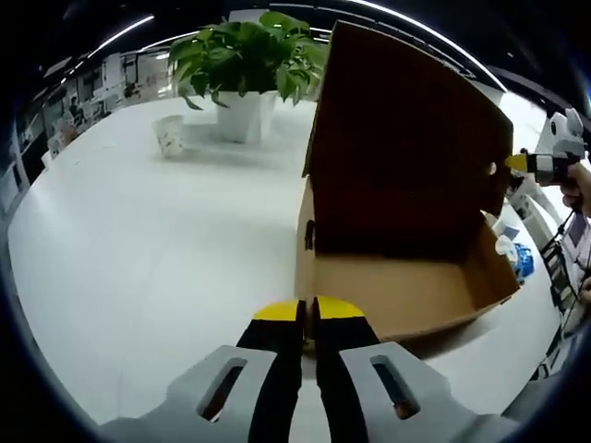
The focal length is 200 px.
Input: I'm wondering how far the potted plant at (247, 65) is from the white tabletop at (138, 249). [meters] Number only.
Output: 0.354
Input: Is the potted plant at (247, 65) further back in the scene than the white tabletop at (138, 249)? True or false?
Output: True.
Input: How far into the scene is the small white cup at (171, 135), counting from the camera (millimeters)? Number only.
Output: 318
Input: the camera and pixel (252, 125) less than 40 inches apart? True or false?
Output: True.
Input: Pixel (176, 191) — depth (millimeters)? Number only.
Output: 281
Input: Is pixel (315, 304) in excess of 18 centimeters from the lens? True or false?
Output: False.
